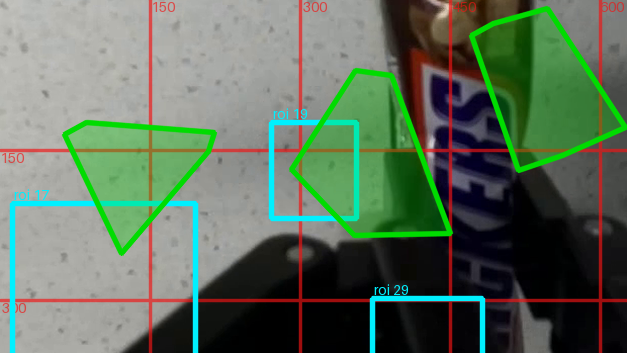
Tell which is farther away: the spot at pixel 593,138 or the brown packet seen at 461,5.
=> the spot at pixel 593,138
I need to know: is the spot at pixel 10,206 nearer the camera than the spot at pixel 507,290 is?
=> no
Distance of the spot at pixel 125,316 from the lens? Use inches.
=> 11.1 in
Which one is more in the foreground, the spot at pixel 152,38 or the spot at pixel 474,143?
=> the spot at pixel 474,143
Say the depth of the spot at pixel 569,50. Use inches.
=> 9.3 in
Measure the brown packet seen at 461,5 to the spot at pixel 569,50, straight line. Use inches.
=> 4.4 in
